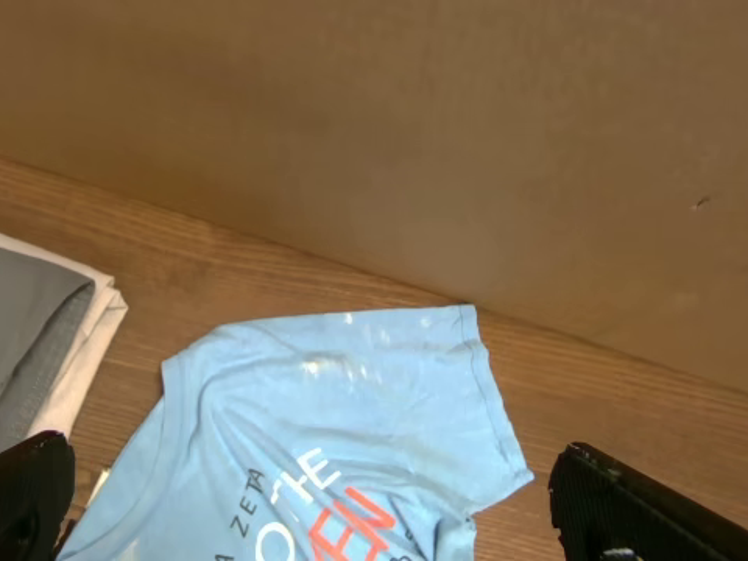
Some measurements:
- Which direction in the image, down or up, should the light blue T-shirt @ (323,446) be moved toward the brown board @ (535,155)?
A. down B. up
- B. up
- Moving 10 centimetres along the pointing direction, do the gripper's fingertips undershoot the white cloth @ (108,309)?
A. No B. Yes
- B. Yes
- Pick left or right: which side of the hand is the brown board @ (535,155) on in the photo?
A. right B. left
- A. right
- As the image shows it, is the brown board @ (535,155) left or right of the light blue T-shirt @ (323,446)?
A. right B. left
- A. right
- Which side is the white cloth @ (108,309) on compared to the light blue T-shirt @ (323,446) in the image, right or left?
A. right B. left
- B. left
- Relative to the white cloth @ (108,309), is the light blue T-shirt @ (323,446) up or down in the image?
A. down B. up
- A. down
